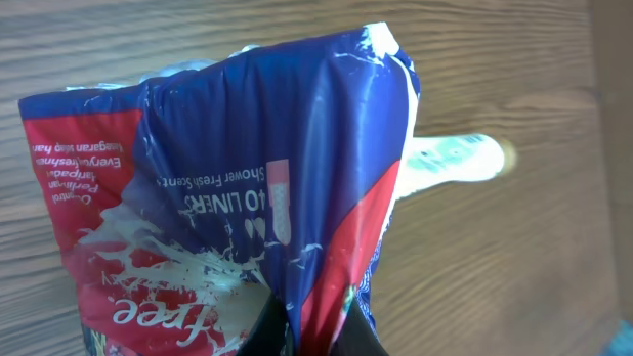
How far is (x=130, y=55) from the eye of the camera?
216 millimetres

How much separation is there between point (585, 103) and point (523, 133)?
16.9 cm

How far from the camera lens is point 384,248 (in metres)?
0.318

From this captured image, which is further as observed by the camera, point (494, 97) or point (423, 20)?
point (494, 97)

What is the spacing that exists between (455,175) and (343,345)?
28.0 cm

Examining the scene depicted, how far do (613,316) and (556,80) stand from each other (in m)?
0.395

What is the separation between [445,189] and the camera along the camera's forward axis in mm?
359

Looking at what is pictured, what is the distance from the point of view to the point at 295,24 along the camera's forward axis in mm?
274

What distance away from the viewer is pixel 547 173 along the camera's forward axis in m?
0.456

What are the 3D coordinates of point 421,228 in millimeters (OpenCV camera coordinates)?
(107, 52, 341)

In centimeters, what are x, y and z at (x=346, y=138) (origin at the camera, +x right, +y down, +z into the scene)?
(0.7, -0.9, 7.4)

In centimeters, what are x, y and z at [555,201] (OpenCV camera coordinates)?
(33.2, 3.2, 46.3)

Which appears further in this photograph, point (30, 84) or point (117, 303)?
point (30, 84)

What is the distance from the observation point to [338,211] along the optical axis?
0.074 m

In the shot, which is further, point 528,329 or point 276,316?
point 528,329

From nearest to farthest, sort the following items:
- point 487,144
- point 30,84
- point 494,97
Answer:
point 30,84
point 487,144
point 494,97

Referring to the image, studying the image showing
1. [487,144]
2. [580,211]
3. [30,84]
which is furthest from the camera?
[580,211]

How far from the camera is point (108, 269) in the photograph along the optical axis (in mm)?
125

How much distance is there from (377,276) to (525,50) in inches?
14.15

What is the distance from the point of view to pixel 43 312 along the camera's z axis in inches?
7.63

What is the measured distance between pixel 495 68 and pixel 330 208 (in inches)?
16.36

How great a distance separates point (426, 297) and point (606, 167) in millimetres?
404

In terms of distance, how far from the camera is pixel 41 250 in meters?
0.193
